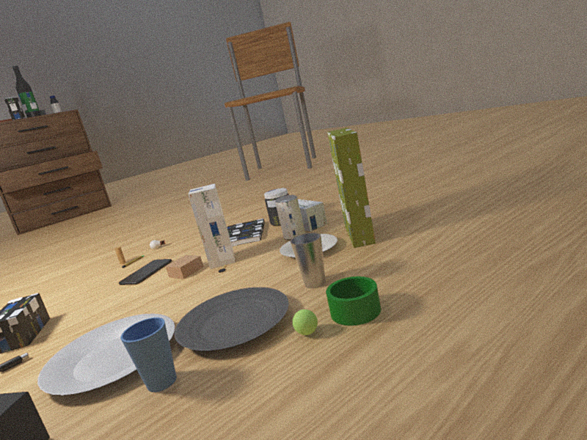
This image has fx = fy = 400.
Of the plate at pixel column 231, row 318 and the surface at column 356, row 219, the more distant from the viewpoint is the surface at column 356, row 219.
distance from the surface at column 177, row 287 to the box at pixel column 21, row 322 is roughly 33 cm
The scene depth at the surface at column 172, row 273 is 109 cm.
Comparing the box at pixel column 21, row 322 with the surface at column 284, row 207, the nearer to the camera is the box at pixel column 21, row 322.
The photo places the surface at column 177, row 287 at a depth of 102 cm.
Between the surface at column 503, row 167 and the surface at column 64, row 395, the one lying at greater depth is the surface at column 503, row 167.
